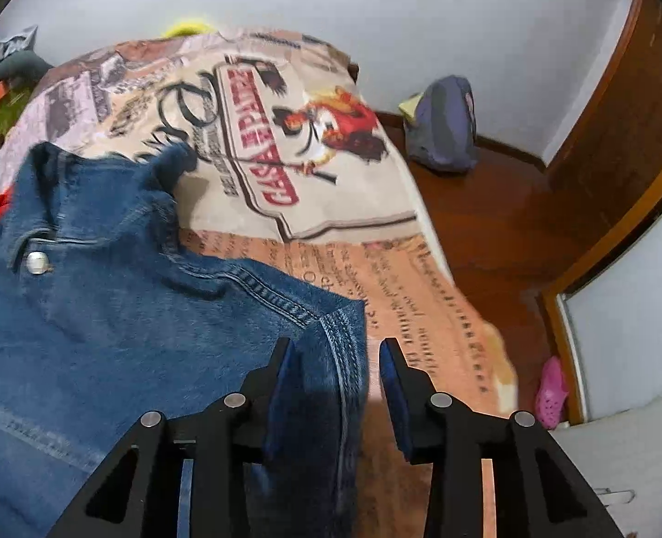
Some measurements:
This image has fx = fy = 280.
Would you say the point at (510, 380) lies more than 100 millimetres from where the camera is? -> Yes
Can you tell how far the point at (267, 322) is from the camera? A rough figure will do. Don't use digits. -> One hundred fifty-one millimetres
Let me check the distance from the point at (238, 207) to the point at (406, 290). A rough figure will do. Don't use digits. -> One hundred fifty-three millimetres
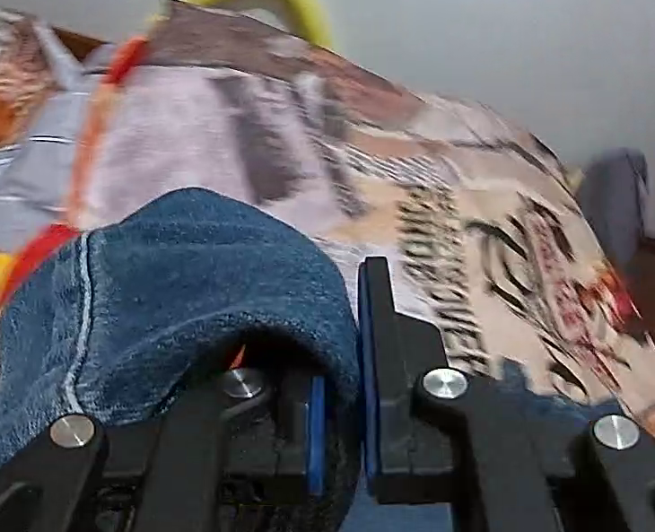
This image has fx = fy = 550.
Would you say the point at (521, 232) lies more than 300 millimetres from where the camera is? -> Yes
Can you tell how far the point at (260, 148) is from the camera? A rough figure will do. Don't use digits. -> Six hundred twenty millimetres
Let me check the distance from the point at (260, 148) to the point at (585, 43). A rough figure will do. Don't use digits. -> One thousand two hundred sixty millimetres
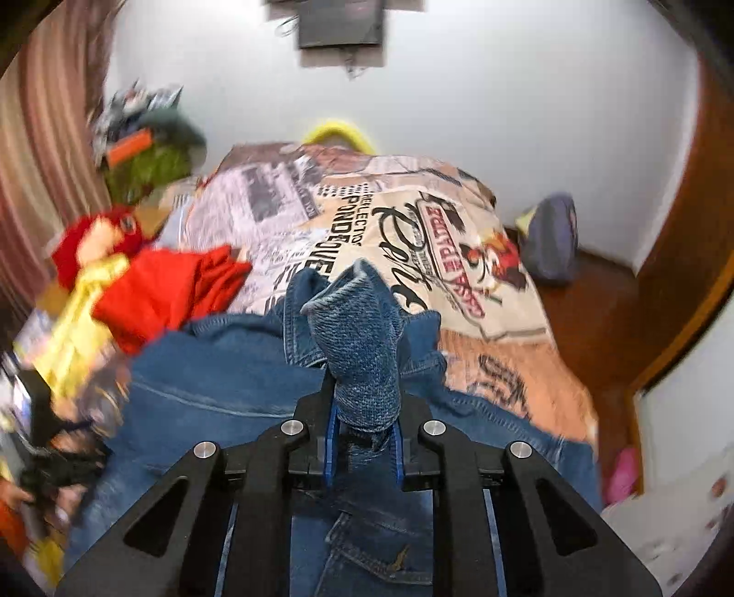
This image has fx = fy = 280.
Would you say the point at (510, 307) lies more than 300 millimetres from where the camera is? -> Yes
Can you tell how far the point at (294, 193) is from the camera? A rough figure will do. Don't use digits. -> Six hundred millimetres
Let me check the distance from the point at (306, 162) to the point at (294, 193). A rough figure will do. Don't use digits. -> One hundred twenty-six millimetres
